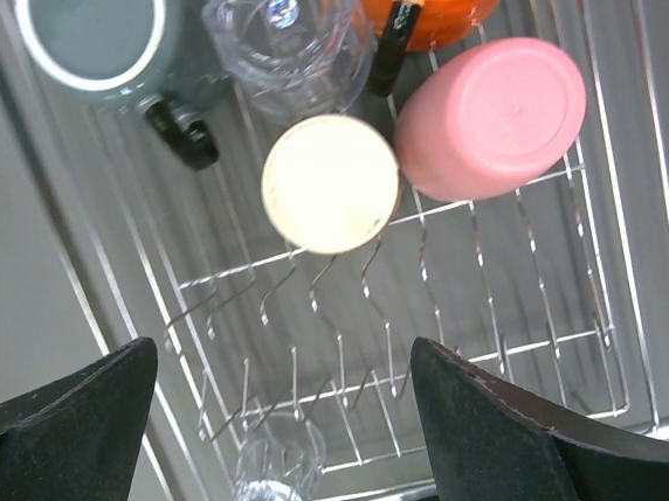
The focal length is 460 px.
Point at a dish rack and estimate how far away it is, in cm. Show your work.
Location: (275, 327)
Edge pixels: (146, 333), (620, 214)
Apparent span = √((620 - 146)² + (333 - 214)²) = 489 px
Physical span ≈ 35.7 cm
Distance from the camera = focal length · physical span / apparent span = 460 · 35.7 / 489 = 33.6 cm
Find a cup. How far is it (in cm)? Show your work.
Location: (490, 122)
Edge pixels: (458, 56), (522, 184)
Apparent span = √((522 - 458)² + (184 - 56)²) = 143 px
Physical span ≈ 5.8 cm
Distance from the camera = focal length · physical span / apparent span = 460 · 5.8 / 143 = 18.7 cm
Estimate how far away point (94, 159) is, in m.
0.344
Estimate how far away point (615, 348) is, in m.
0.325
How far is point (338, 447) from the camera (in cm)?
37.4
